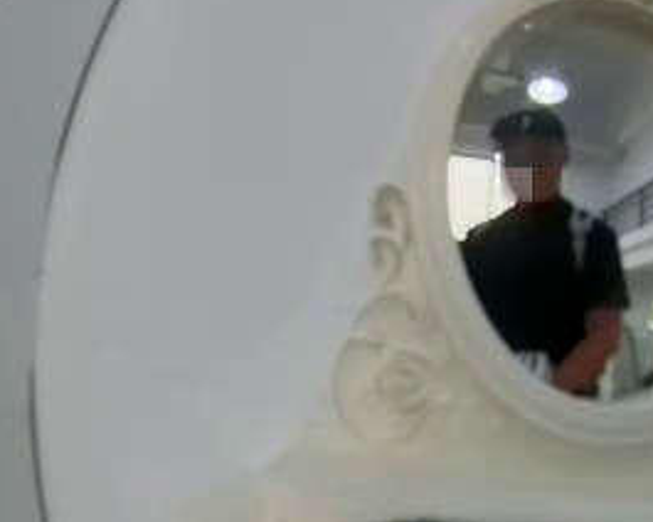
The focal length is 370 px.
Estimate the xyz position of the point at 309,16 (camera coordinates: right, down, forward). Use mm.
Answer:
(-41, -396, 577)

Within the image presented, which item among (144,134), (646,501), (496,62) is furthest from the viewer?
(144,134)

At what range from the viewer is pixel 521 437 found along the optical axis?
0.351m

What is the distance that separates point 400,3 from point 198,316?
1.809ft

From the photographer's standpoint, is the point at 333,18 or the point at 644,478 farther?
the point at 333,18

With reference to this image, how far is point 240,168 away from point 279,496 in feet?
1.463

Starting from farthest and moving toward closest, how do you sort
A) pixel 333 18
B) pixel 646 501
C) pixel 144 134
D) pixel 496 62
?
1. pixel 144 134
2. pixel 333 18
3. pixel 496 62
4. pixel 646 501

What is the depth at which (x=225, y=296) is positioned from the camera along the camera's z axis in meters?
0.524

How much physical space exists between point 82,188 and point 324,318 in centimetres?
54.7

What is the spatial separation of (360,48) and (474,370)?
1.563 feet

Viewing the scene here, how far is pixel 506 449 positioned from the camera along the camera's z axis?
35.4cm

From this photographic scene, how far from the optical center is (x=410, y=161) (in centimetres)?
43.3

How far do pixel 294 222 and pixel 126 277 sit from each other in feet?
1.008

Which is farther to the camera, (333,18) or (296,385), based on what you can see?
(333,18)

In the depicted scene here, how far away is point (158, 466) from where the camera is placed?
0.525 meters

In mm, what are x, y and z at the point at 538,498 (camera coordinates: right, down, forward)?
(215, 245, 291)

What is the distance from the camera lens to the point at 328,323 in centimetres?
46.1

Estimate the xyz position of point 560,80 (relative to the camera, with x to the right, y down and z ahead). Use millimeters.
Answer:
(310, -271, 445)

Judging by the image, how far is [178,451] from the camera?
515mm

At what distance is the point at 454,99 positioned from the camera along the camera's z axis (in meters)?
0.430

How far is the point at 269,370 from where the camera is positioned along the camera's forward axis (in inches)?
18.90

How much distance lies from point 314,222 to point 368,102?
0.596 ft

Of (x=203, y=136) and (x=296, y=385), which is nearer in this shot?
(x=296, y=385)
